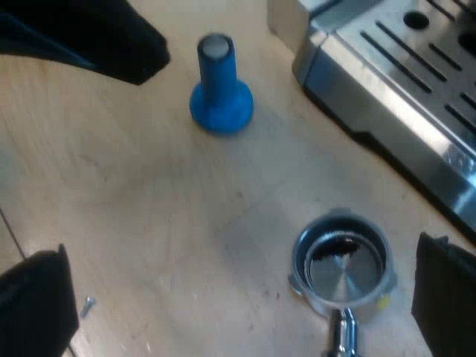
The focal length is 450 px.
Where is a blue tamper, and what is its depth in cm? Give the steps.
Position in the image: (219, 85)
Endpoints: (221, 33), (221, 134)
Size in pixels = 134 - 33 = 101 px
Actual size ≈ 7.7 cm
Depth = focal length · actual size / size in pixels = 450 · 7.7 / 101 = 34.3 cm
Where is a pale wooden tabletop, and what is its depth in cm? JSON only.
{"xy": [186, 223], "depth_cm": 32.4}
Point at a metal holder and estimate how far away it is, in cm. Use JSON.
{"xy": [342, 268], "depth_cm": 29.5}
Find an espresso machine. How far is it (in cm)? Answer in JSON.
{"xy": [394, 82], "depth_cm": 30.7}
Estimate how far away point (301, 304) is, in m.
0.296
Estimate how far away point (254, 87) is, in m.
0.378
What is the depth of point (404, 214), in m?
0.325
